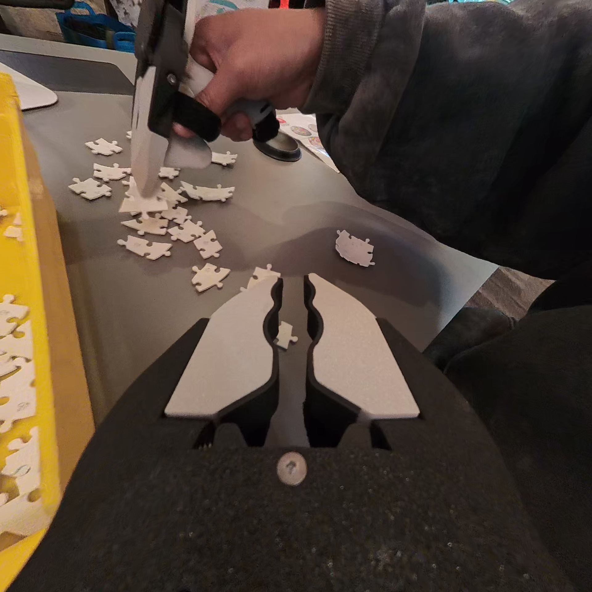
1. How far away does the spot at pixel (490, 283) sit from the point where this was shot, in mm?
approximately 1724mm
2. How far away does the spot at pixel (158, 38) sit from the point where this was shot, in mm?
approximately 172mm
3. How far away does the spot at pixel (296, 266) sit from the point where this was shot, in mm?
approximately 300mm
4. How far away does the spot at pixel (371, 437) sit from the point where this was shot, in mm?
approximately 63mm
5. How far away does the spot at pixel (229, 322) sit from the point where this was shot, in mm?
approximately 92mm
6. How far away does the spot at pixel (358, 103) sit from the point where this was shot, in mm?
approximately 208mm
